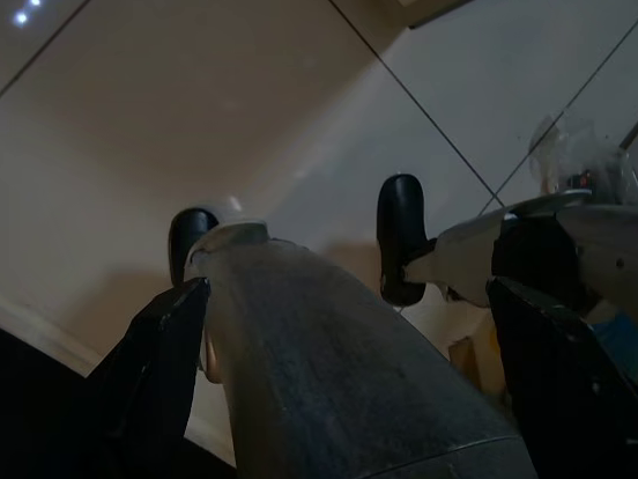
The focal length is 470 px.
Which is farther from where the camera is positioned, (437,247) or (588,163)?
(588,163)

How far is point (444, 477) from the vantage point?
0.098m

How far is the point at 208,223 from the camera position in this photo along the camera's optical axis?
602 millimetres

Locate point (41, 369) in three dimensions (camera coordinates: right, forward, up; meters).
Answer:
(-0.351, 0.587, -0.164)

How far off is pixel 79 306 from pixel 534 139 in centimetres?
70.0

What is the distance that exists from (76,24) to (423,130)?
46.2 centimetres

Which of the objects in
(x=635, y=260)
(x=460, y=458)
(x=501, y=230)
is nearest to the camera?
(x=460, y=458)

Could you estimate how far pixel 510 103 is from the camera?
0.714 m

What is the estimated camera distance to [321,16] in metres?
0.602

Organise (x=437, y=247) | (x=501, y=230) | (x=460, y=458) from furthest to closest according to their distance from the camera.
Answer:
(x=437, y=247) → (x=501, y=230) → (x=460, y=458)

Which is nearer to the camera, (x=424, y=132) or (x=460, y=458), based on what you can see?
(x=460, y=458)

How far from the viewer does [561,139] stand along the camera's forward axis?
0.748 metres

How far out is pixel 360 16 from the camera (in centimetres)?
62.4

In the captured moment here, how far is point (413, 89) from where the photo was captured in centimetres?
66.6

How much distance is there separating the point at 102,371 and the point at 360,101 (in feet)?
2.025

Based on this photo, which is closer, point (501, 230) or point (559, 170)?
point (501, 230)

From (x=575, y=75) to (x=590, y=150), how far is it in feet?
0.405

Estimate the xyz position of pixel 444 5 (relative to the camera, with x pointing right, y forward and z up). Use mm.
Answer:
(141, 529, 264)

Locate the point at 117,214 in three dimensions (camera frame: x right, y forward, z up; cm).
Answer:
(-25.0, 58.1, 3.1)

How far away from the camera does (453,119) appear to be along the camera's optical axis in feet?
2.271

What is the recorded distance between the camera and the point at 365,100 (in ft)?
2.131

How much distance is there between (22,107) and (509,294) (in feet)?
1.974

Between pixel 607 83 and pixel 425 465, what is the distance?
850mm
